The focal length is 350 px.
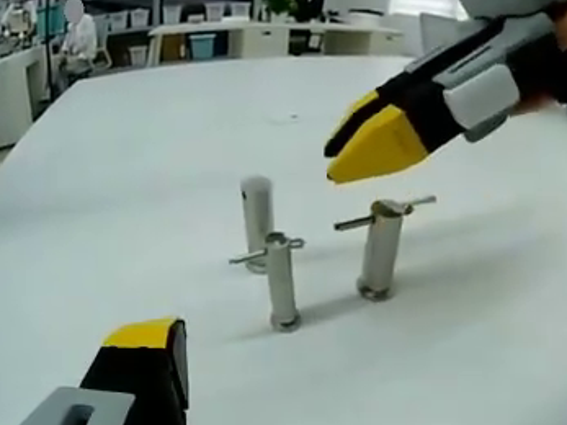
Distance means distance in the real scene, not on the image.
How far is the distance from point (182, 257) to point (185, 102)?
43.4 cm

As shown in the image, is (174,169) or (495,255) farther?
(174,169)

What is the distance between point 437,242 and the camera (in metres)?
0.261

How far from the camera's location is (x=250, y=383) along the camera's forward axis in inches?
6.70

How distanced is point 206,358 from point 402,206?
0.469 feet

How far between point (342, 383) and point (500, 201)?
0.258 meters

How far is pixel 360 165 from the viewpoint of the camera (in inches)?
6.65

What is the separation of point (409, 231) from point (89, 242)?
0.275 metres

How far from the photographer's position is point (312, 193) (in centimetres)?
33.1

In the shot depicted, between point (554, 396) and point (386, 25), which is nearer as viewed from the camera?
point (554, 396)

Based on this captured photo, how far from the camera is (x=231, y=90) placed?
2.204ft

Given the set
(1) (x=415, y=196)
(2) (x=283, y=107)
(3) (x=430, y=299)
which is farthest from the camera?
(2) (x=283, y=107)

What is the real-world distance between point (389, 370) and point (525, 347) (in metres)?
0.088

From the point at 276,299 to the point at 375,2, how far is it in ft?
16.050

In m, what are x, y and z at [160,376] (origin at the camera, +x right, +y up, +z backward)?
(-0.035, -0.043, -0.081)

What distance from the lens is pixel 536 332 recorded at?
0.171 m

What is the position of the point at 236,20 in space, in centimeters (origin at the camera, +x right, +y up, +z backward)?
(-61.5, 200.6, -331.4)

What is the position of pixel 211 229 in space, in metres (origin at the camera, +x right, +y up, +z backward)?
(-0.060, -0.015, -0.285)

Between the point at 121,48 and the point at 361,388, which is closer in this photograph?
the point at 361,388

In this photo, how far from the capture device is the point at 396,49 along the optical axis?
9.745 ft

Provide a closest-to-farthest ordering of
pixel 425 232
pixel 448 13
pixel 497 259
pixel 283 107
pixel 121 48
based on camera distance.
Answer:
pixel 497 259, pixel 425 232, pixel 283 107, pixel 448 13, pixel 121 48

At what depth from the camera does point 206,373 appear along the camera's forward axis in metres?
0.175

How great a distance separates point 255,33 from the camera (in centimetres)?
257.8
